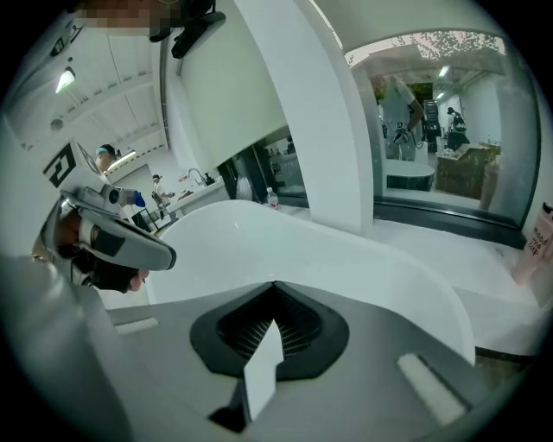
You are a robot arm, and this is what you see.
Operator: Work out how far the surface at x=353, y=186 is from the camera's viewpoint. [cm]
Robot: 33.4 cm
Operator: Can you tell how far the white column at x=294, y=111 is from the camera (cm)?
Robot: 33.3 cm
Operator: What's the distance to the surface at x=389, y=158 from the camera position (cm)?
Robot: 48.2 cm
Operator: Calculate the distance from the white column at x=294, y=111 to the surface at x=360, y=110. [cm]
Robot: 19.4 cm
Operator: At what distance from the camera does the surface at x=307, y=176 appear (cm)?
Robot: 44.3 cm
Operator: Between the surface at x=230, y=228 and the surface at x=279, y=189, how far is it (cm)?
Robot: 66.7 cm
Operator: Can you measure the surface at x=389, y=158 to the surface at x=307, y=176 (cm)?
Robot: 46.8 cm
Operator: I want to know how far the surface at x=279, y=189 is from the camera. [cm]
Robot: 131.4 cm
